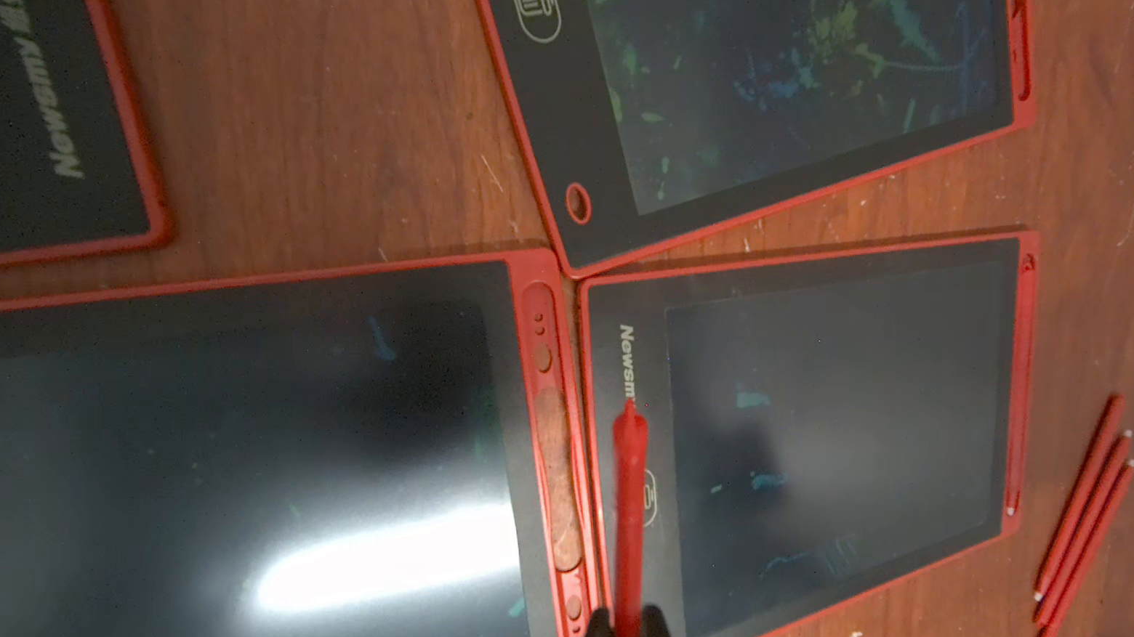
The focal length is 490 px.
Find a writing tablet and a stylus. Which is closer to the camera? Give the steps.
Writing tablet: at (249, 558), depth ≈ 13.1 cm
Stylus: at (1112, 416), depth ≈ 26.9 cm
Comparison: 13.1 < 26.9
Closer: writing tablet
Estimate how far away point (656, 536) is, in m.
0.17
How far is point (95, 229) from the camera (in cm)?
11.0
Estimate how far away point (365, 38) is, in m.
0.12
